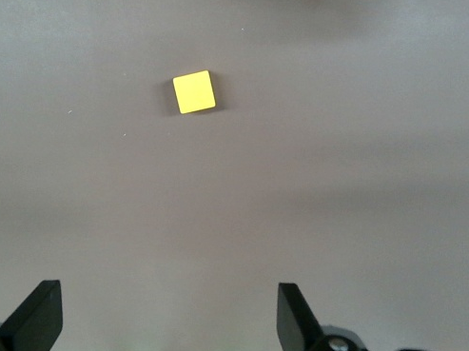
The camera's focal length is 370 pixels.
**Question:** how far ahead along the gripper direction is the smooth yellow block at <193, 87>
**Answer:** Roughly 13.6 inches ahead of the tips.

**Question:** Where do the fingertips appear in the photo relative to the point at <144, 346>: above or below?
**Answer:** The fingertips appear above the point at <144, 346> in the photo.

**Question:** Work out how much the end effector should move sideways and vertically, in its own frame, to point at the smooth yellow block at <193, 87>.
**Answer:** It's 0.4 inches to the right and 4.5 inches up.

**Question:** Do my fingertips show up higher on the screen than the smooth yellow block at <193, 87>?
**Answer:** No.

